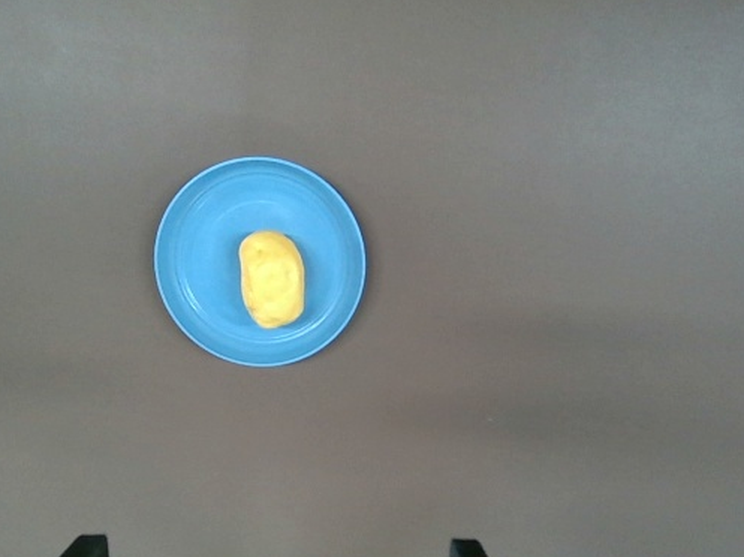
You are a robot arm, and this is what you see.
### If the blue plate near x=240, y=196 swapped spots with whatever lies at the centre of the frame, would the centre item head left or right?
Left

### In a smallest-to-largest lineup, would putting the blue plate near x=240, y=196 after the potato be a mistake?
No

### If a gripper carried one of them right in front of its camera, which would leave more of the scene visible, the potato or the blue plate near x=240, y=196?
The potato

